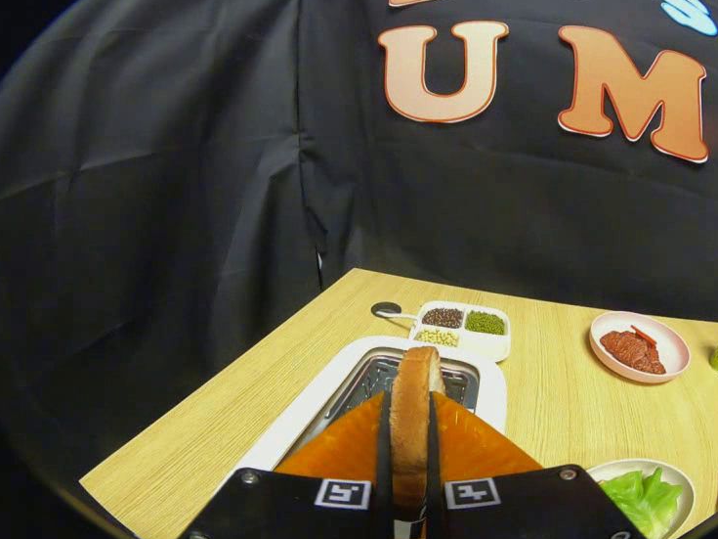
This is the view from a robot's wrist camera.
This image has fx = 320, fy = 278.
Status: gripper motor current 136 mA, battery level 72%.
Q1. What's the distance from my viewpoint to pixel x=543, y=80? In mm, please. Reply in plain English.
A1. About 485 millimeters from the camera.

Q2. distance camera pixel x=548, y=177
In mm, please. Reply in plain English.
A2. The depth is 583 millimeters.

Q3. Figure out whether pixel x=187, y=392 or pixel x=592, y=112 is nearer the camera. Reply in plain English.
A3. Closer: pixel x=592, y=112

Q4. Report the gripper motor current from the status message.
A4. 136 mA

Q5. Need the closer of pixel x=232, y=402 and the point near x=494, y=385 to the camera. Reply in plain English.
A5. Going with the point near x=494, y=385.

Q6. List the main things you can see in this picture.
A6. There is a slice of bread, a metal-lined white tray, a divided white dish with a spoon, a bowl of reddish food, a bowl of green leaves, a wooden table, a black curtain and large letters.

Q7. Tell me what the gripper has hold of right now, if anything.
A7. The gripper is holding a slice of bread between its orange fingers.

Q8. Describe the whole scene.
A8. A gripper with orange fingers reaches over a light wooden table set with a white tray, a divided dish of small grains or beads, and bowls of reddish food and green leaves. Behind the table hangs a black curtain with large orange-brown letters, including a U and an M, attached to it.

